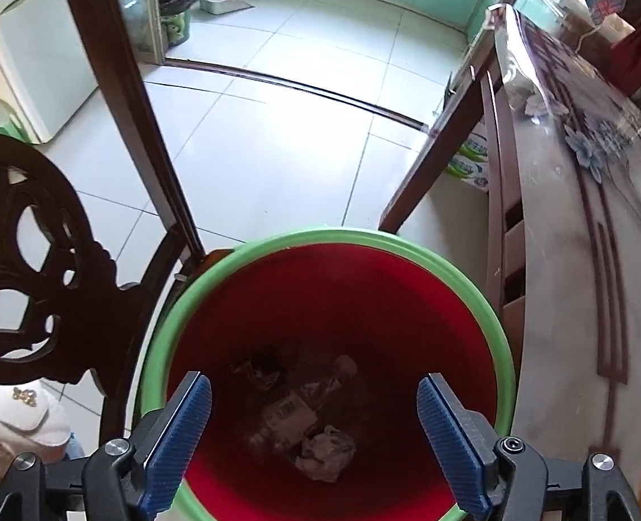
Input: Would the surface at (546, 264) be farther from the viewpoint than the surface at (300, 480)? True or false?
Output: False.
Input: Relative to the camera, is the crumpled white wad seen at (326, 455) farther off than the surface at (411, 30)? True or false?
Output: False.
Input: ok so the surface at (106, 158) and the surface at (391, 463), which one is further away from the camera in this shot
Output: surface at (106, 158)
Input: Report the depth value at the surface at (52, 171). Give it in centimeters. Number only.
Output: 19.0
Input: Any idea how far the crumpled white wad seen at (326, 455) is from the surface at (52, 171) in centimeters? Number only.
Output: 38.2
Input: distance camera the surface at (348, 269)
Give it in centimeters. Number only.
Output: 26.8
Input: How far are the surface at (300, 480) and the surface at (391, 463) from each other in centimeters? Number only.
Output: 10.2
